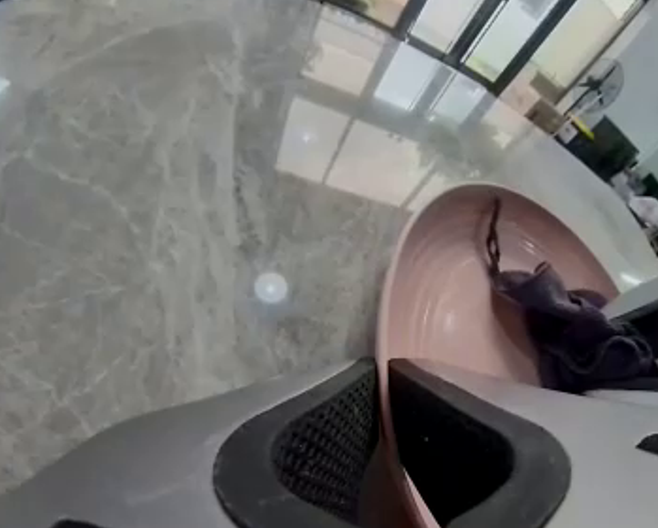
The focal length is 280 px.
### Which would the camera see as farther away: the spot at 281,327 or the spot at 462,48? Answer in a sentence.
Between the spot at 281,327 and the spot at 462,48, the greater distance from the camera belongs to the spot at 462,48.

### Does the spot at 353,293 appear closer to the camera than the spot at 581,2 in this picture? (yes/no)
yes

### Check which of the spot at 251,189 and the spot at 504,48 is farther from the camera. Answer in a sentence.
As for the spot at 251,189 and the spot at 504,48, the farther away is the spot at 504,48.

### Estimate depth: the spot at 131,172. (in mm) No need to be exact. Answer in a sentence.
The distance from the camera to the spot at 131,172 is 126mm.

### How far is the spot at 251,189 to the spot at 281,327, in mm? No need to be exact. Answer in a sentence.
The 3D distance between the spot at 251,189 and the spot at 281,327 comes to 73mm.

